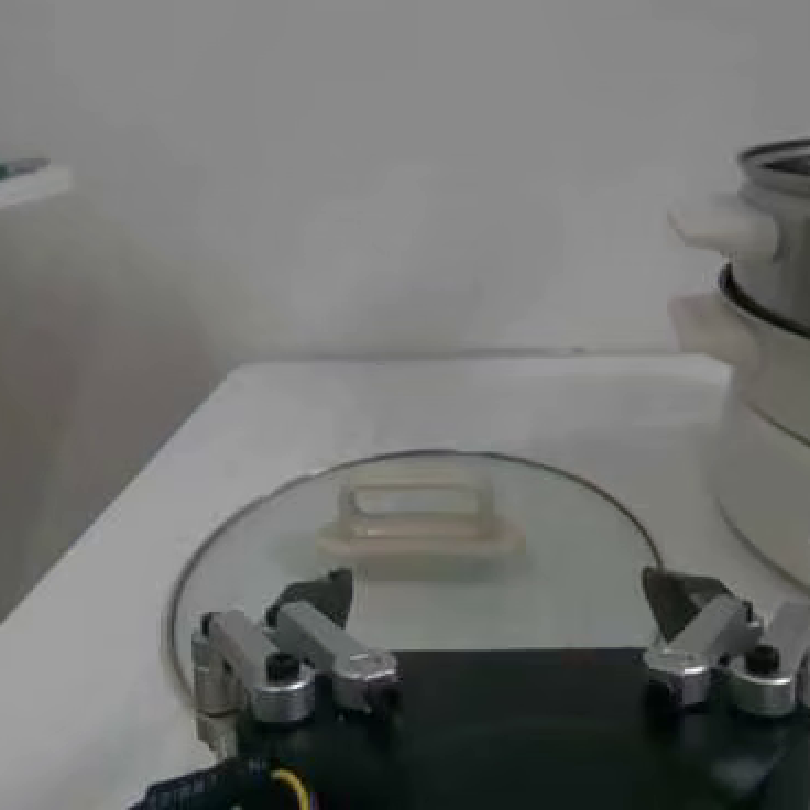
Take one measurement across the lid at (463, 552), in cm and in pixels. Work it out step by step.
Physical size ≈ 29.0 cm
Endpoints: (181, 577), (651, 537)
Apparent size = √((651 - 181)² + (577 - 537)²) = 472 px
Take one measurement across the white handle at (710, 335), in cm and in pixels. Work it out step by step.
Physical size ≈ 3.0 cm
Endpoints: (693, 352), (732, 314)
Apparent size = √((732 - 693)² + (352 - 314)²) = 54 px
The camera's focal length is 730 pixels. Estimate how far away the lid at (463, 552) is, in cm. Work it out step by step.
Depth = focal length · physical size / apparent size = 730 · 29.0 / 472 = 44.9 cm
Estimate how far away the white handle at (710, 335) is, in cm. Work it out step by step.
Depth = focal length · physical size / apparent size = 730 · 3.0 / 54 = 40.6 cm
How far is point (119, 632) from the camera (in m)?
0.399
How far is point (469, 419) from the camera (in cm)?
62.3
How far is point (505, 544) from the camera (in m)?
0.410
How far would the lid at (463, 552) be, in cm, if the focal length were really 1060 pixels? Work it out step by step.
Depth = focal length · physical size / apparent size = 1060 · 29.0 / 472 = 65.1 cm
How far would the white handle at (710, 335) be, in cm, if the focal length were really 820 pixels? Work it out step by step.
Depth = focal length · physical size / apparent size = 820 · 3.0 / 54 = 45.6 cm
